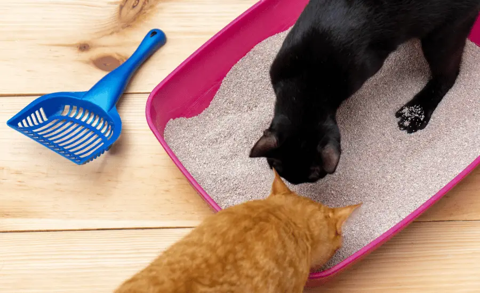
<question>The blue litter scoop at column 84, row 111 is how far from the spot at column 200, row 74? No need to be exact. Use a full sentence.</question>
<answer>The straight-line distance between the spot at column 200, row 74 and the blue litter scoop at column 84, row 111 is 178 millimetres.</answer>
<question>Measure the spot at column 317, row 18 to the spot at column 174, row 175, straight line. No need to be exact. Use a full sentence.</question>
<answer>Going straight from the spot at column 317, row 18 to the spot at column 174, row 175 covers 299 millimetres.</answer>
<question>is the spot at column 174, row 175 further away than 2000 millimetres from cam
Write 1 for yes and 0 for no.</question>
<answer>0</answer>
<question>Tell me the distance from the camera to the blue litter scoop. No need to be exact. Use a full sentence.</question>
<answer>Seen from the camera, the blue litter scoop lies at a depth of 890 millimetres.</answer>
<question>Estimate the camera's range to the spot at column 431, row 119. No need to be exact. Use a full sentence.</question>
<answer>The depth of the spot at column 431, row 119 is 883 millimetres.</answer>
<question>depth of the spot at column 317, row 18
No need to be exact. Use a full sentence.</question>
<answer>Relative to the camera, the spot at column 317, row 18 sits at a depth of 779 millimetres.</answer>
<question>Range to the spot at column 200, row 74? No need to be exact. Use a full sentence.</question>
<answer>In camera coordinates, the spot at column 200, row 74 has a depth of 894 millimetres.</answer>
